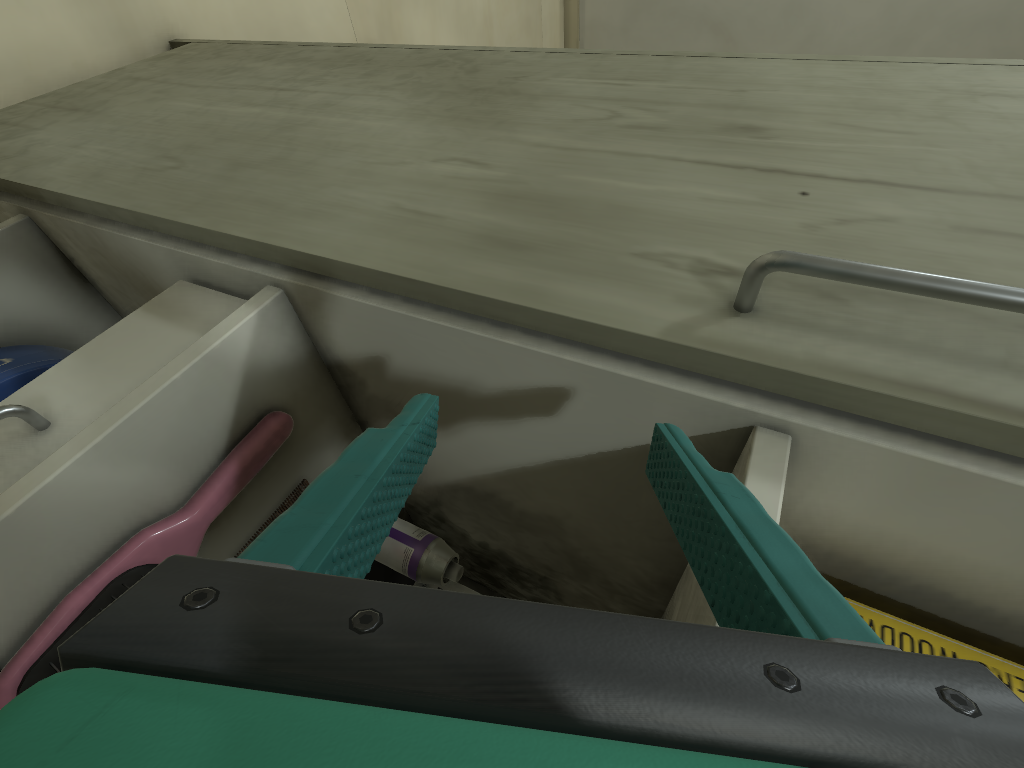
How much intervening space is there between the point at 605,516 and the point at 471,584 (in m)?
0.45

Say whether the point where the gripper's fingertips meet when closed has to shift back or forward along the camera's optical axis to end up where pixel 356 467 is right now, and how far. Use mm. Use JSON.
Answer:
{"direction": "back", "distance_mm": 75}

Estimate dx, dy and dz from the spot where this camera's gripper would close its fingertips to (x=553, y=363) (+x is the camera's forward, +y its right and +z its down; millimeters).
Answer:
(79, 11, -34)

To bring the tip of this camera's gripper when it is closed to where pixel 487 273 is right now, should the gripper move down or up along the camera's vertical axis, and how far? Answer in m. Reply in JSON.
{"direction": "up", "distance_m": 0.093}

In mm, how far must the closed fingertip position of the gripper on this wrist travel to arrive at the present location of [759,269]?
138

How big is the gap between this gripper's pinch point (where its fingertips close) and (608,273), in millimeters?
131

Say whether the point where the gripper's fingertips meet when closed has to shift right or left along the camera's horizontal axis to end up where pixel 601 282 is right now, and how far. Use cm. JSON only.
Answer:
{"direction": "right", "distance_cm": 4.0}

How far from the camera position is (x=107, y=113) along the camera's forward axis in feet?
2.03

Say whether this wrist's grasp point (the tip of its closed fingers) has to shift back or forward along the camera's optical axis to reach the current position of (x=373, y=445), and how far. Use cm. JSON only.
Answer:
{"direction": "back", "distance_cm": 6.0}

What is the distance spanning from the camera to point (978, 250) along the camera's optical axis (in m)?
0.27

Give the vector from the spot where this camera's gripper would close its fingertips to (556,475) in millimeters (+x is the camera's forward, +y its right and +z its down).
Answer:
(177, 22, 52)

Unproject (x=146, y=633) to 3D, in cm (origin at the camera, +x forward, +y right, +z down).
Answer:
(6.1, -4.7, 3.2)

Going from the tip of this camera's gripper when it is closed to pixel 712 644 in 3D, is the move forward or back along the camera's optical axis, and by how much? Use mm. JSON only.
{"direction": "back", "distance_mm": 137}

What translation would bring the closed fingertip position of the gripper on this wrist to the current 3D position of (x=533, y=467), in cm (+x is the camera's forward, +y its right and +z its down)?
(18.5, 0.4, 4.7)

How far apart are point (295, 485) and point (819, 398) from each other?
41.9cm

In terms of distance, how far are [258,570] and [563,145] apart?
1.412ft

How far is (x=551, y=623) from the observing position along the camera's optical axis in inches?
2.77

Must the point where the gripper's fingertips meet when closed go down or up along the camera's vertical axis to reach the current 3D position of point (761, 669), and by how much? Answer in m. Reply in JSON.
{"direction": "down", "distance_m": 0.018}

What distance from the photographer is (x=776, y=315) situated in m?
0.25

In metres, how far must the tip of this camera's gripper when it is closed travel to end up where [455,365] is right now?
0.14
